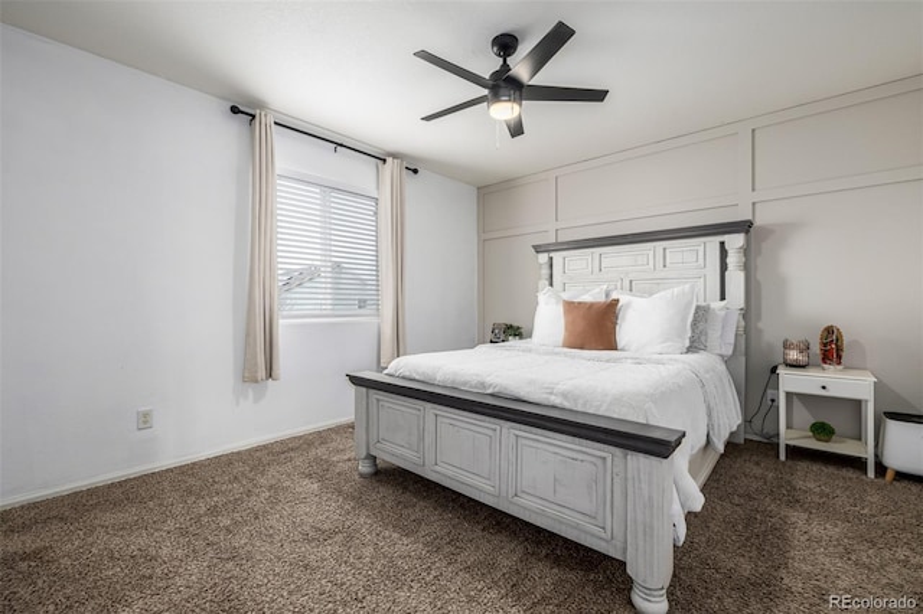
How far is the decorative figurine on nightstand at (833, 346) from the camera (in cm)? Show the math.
Edges: (830, 324), (830, 368)
Physical size ≈ 29.0 cm
Size in pixels = 368 - 324 = 44 px
Focal length ≈ 420 px
Distance = focal length × physical size / size in pixels = 420 × 29.0 / 44 = 276.8 cm
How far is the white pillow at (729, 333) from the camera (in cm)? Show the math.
Edges: (733, 308), (724, 358)
Physical size ≈ 37.7 cm
Size in pixels = √((733 - 724)² + (358 - 308)²) = 51 px
Distance = focal length × physical size / size in pixels = 420 × 37.7 / 51 = 310.5 cm
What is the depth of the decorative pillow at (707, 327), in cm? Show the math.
Edges: (712, 302), (703, 351)
Physical size ≈ 36.1 cm
Size in pixels = √((712 - 703)² + (351 - 302)²) = 50 px
Distance = focal length × physical size / size in pixels = 420 × 36.1 / 50 = 303.2 cm
